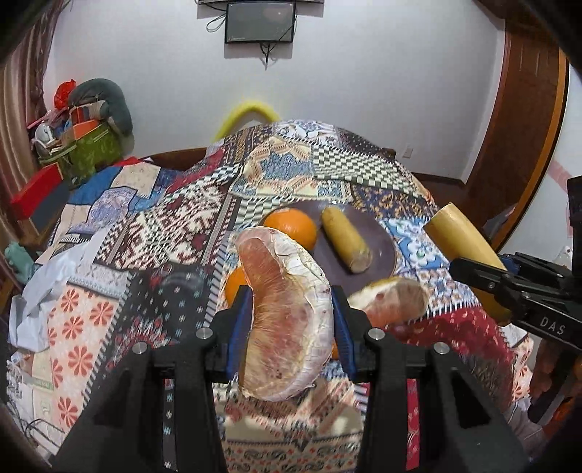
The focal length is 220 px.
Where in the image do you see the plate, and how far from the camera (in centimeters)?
[382, 237], 31.2 centimeters

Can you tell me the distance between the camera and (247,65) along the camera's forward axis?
41.57 inches

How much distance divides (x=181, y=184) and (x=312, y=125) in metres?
0.43

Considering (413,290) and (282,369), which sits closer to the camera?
(282,369)

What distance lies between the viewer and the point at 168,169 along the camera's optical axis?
2.680ft

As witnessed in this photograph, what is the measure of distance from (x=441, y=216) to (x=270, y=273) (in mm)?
134

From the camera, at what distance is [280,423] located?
13.3 centimetres

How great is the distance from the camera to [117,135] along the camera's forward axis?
109.7cm

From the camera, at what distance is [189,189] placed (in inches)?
17.81

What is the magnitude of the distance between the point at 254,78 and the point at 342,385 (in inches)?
58.56

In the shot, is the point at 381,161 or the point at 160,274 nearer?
the point at 160,274

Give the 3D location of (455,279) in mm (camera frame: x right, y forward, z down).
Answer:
(122, 132, 33)

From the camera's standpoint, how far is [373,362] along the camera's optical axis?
0.215ft

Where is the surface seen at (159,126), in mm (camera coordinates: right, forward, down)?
(-910, 1209, -746)

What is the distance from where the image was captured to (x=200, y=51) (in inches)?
36.62

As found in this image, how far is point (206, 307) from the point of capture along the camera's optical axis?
8.40 inches

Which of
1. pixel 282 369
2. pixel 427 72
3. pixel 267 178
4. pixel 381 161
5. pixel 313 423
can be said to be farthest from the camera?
pixel 427 72

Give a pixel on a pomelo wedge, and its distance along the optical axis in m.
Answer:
(287, 316), 0.103 m

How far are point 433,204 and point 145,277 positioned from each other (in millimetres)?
615
